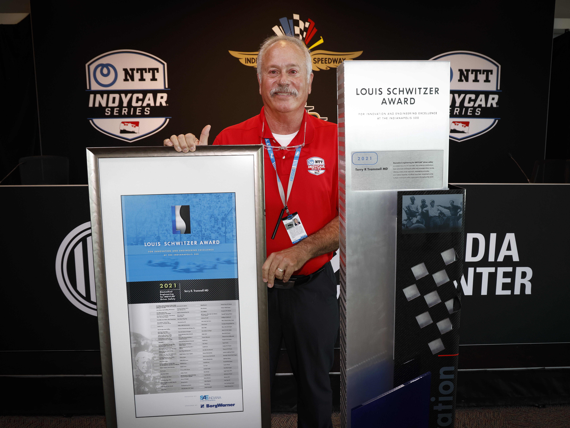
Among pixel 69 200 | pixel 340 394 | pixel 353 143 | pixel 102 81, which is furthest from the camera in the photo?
pixel 102 81

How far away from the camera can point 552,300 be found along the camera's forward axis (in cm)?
172

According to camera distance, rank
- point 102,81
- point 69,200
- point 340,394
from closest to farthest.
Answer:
point 340,394 → point 69,200 → point 102,81

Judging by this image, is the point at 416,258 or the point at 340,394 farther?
the point at 340,394

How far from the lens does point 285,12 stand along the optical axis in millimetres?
4200

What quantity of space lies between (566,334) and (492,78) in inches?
149

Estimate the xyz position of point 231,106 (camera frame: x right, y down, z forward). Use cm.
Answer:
(-64, -130, 436)

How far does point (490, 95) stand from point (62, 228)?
16.1ft

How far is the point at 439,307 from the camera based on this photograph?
80 cm

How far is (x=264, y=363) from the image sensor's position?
88cm

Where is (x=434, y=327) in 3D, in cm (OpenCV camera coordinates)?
(33, 25, 81)

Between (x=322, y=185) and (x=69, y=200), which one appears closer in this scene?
(x=322, y=185)

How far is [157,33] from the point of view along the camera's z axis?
421cm

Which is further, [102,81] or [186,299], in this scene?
[102,81]

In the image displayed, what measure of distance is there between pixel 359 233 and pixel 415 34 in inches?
174

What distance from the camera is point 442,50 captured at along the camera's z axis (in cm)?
443

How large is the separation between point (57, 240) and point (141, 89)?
10.3 feet

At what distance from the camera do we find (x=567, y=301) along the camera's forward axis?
5.66 ft

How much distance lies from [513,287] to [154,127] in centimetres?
402

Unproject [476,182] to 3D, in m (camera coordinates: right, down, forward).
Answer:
(1.83, -0.30, 3.48)

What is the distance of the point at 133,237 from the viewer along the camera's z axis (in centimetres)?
82

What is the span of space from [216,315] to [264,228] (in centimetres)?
24

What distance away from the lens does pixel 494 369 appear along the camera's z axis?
5.60ft
